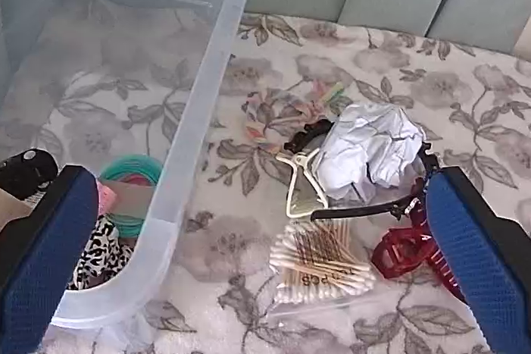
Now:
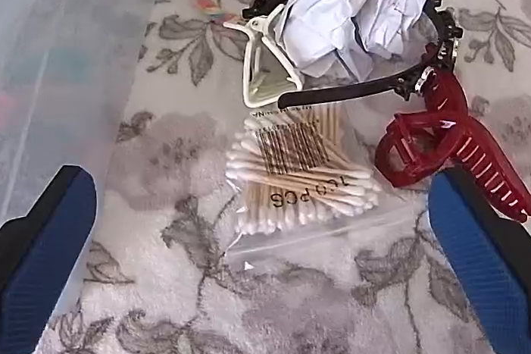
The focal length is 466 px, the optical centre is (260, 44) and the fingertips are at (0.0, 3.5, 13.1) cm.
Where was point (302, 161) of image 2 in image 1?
[323, 257]
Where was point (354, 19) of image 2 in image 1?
[367, 163]
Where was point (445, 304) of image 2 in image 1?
out of view
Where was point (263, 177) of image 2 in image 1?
[296, 265]
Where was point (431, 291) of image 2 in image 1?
[405, 350]
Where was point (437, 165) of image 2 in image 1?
[415, 265]
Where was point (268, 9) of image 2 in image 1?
[306, 148]
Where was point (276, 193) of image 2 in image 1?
[304, 276]
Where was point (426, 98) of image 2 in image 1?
[412, 218]
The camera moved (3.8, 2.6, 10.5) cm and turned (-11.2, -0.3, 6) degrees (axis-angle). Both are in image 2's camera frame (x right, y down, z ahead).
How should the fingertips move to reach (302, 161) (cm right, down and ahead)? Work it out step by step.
Same point in image 1: (323, 257)
Lens distortion: too large to triangulate
Depth ≈ 22.3 cm
Right of the camera ≈ 2.1 cm
Down from the camera ≈ 5.8 cm
Offset = (right, down, depth) - fingertips = (2.1, 5.8, 22.3) - (0.0, 3.5, 13.1) = (2.1, 2.3, 9.2) cm
Would the fingertips close on that exact spot? no
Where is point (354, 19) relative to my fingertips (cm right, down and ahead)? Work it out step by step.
Same point in image 1: (367, 163)
Lens distortion: too large to triangulate
Depth ≈ 25.2 cm
Right of the camera = (x - centre x) × depth / focal length = (354 - 260) × 25.2 / 466 = 5.1 cm
Down from the camera = (y - centre y) × depth / focal length = (19 - 44) × 25.2 / 466 = -1.4 cm
Offset = (right, down, depth) - fingertips = (5.1, -1.4, 25.2) - (0.0, 3.5, 13.1) = (5.1, -4.9, 12.1) cm
Would the fingertips close on that exact spot? no
